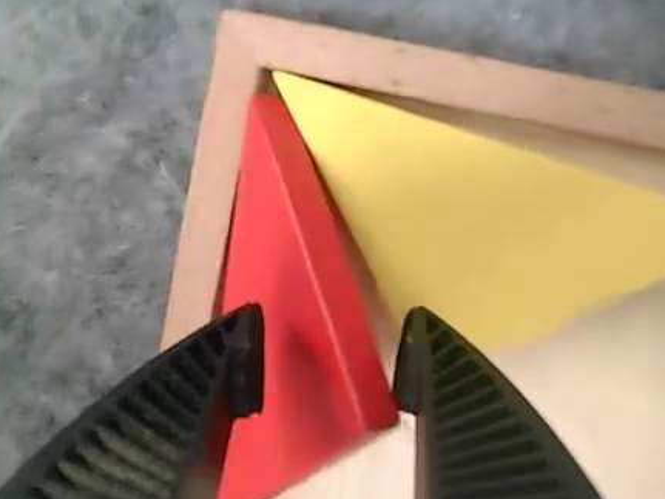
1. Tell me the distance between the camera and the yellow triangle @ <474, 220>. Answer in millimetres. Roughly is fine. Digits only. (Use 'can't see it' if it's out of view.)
139
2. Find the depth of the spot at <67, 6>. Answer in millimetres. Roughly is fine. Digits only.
150
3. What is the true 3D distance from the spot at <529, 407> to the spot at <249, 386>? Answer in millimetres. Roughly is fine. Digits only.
42
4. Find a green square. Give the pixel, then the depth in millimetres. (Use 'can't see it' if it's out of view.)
can't see it
